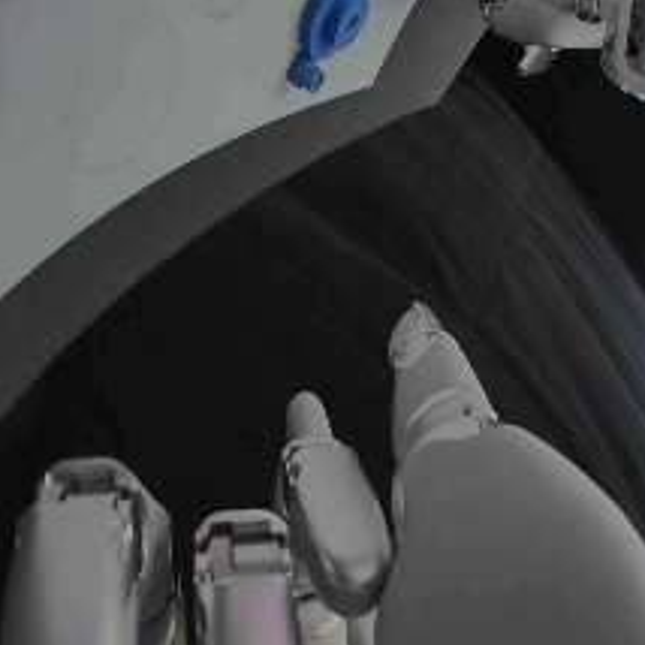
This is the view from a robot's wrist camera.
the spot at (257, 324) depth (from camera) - 58.1 cm
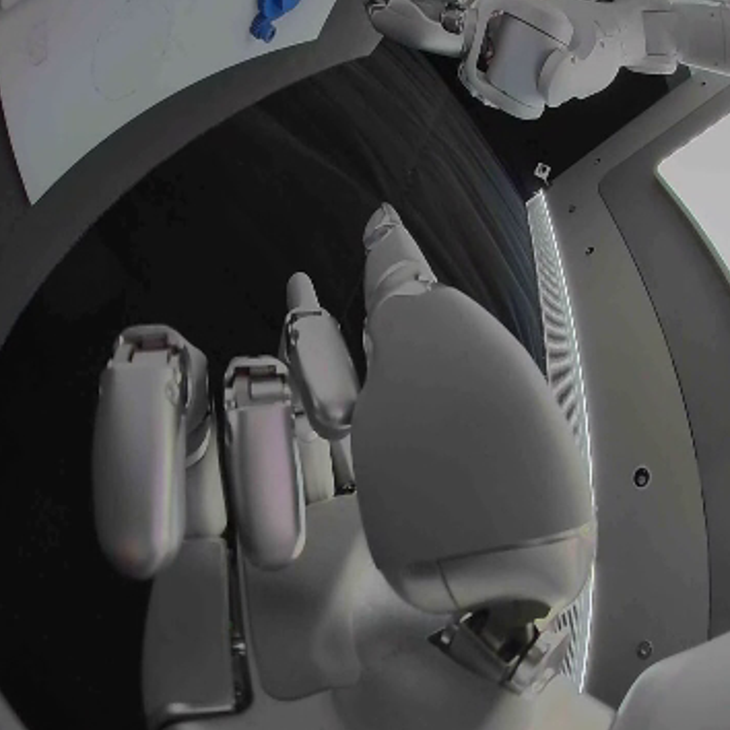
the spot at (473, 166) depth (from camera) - 159.6 cm
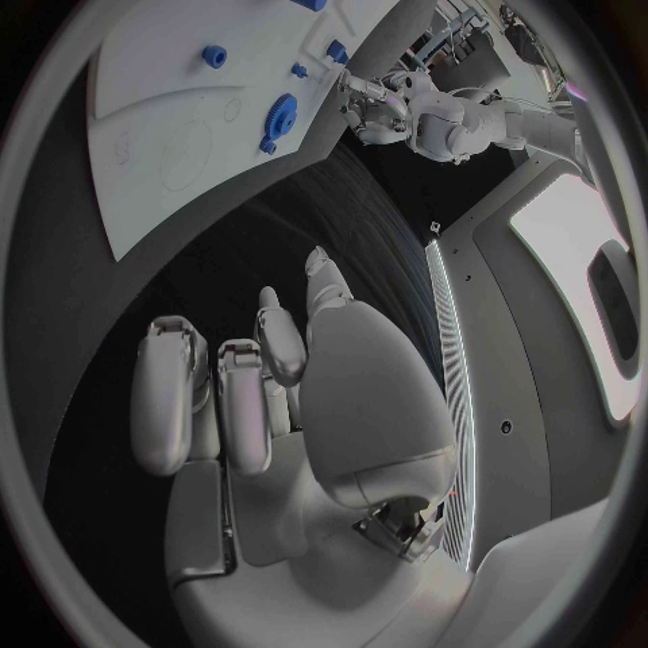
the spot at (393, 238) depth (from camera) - 162.7 cm
